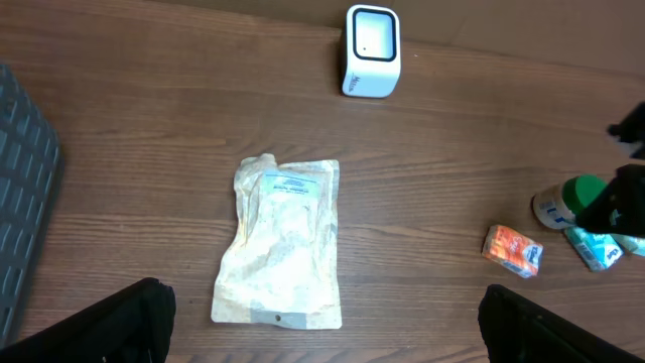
Seen through the front of a slide of this image, which side holds the green lid, left or right? Format: JSON
Answer:
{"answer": "right"}
Suppose two copies of the green lid slid sideways at the same speed in opposite directions. Which way, left or right, is the one that exits the photo last going? Format: JSON
Answer:
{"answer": "left"}
Suppose the picture is shown in a mirror. Does the packet seen at (511, 248) then appear on the right? Format: JSON
Answer:
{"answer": "no"}
If the packet seen at (511, 248) and the pale pouch were packed into a tray keeping their left-to-right order from the photo, which end would the packet seen at (511, 248) go in, left or right? Format: JSON
Answer:
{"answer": "right"}
If someone viewed this photo upside down, would the green lid look higher than the packet seen at (511, 248) to them? Format: JSON
Answer:
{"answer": "no"}
